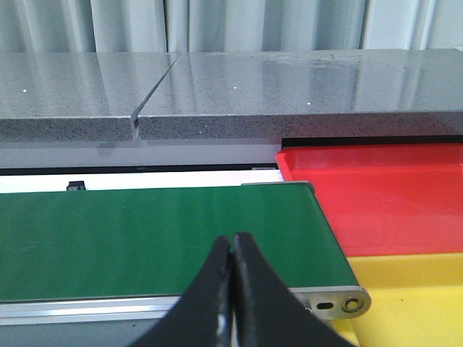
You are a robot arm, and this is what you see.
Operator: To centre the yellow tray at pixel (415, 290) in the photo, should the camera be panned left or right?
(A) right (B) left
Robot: (A)
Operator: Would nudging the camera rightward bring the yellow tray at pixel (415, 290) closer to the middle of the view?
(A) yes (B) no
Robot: (A)
